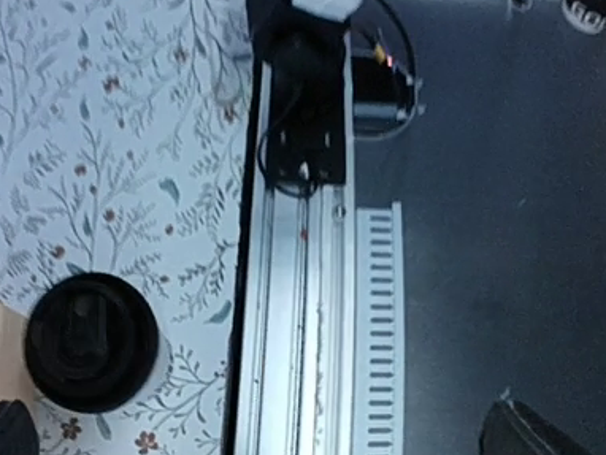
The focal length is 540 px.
### Where does the spot located at <91, 341> sit laterally compared with the fingertips? A rough figure will do.
left: 10 centimetres

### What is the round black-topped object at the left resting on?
It is resting on the pale surface with the floral pattern.

### Tell me the distance between the camera and the spot located at <91, 341>. A rough figure will do.
29 centimetres

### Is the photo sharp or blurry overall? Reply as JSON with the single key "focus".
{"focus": "blurry"}

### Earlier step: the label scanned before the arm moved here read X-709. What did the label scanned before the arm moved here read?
X-709

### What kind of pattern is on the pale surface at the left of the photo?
Leafy branches and small flowers

